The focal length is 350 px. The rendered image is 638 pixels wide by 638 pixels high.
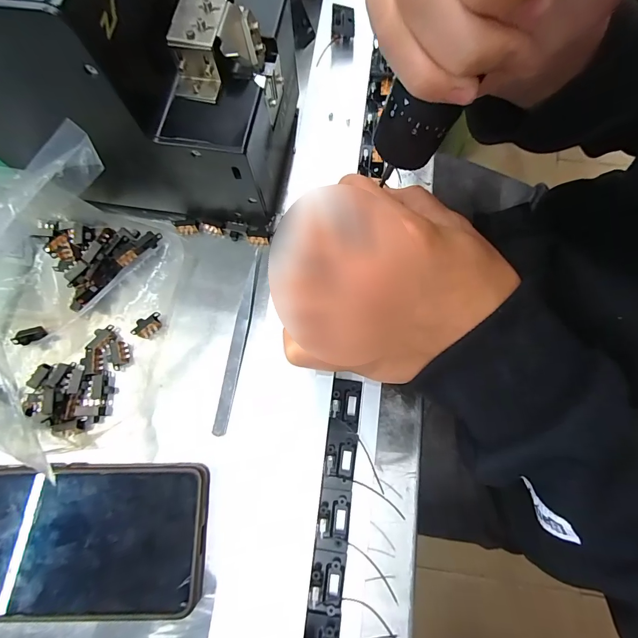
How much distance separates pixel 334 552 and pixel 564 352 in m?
0.15

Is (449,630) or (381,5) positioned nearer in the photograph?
(381,5)

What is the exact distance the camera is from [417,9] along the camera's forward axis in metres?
0.12

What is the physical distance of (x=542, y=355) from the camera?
161 millimetres

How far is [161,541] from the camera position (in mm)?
205

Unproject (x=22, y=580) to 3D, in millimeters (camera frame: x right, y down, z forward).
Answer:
(-168, 148, 202)

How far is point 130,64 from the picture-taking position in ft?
0.66

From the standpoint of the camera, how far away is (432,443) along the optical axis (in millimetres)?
345

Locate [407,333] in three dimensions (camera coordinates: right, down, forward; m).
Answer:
(0.045, 0.007, 0.177)

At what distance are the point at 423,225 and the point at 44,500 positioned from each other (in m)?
0.27

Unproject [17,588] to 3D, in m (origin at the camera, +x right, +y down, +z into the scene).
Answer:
(-0.169, 0.152, 0.202)

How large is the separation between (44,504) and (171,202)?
0.21m

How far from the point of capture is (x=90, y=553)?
204mm

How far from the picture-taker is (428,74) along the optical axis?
0.13m

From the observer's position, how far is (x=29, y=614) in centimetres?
19.8

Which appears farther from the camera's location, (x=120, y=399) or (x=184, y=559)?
(x=120, y=399)

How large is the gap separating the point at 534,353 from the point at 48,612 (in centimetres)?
29.1

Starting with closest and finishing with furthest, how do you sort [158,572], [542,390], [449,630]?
[542,390] < [158,572] < [449,630]

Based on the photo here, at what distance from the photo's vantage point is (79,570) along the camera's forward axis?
20.2 cm

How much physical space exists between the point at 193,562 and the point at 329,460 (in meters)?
0.10

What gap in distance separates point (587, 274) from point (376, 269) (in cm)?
21.6

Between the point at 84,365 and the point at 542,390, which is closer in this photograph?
the point at 542,390

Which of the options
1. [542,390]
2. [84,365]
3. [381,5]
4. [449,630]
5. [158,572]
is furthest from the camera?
[449,630]
